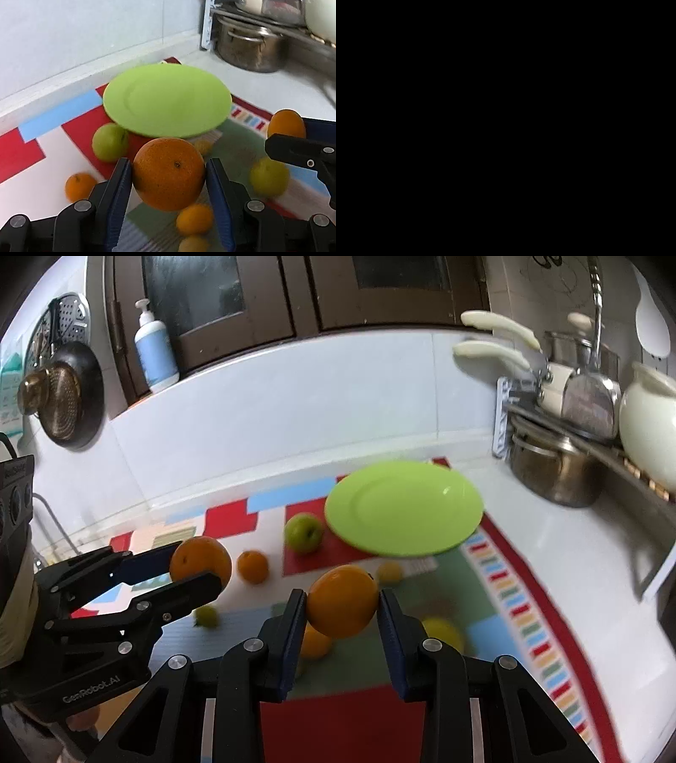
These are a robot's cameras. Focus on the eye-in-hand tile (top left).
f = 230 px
Find the depth of the empty green plate at (168, 101).
1) 0.393 meters
2) 0.661 meters
3) 1.873 meters
4) 1.113 meters
Answer: 1
what depth is the green apple at (110, 142) at
1) 0.535 meters
2) 0.263 meters
Answer: 2
How much jaw opening does the green apple at (110, 142) require?
1) 0.089 meters
2) 0.046 meters
Answer: 2
I'm trying to tell which is farther from the camera, the steel pot at (249, 48) or the yellow-green fruit at (269, 176).
1) the yellow-green fruit
2) the steel pot
Answer: 2
